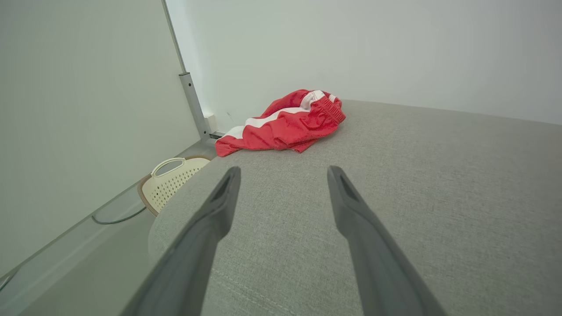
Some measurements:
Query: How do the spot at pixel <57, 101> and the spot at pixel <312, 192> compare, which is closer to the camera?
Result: spot at pixel <312, 192>
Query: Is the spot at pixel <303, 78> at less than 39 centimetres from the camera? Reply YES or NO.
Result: NO
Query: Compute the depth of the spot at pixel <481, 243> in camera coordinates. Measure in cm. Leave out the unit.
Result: 19.1
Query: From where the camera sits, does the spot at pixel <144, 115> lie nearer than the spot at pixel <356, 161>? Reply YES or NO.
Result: NO
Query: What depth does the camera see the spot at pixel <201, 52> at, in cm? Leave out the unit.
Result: 87.6
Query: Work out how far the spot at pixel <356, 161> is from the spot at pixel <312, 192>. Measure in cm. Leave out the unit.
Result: 8.5
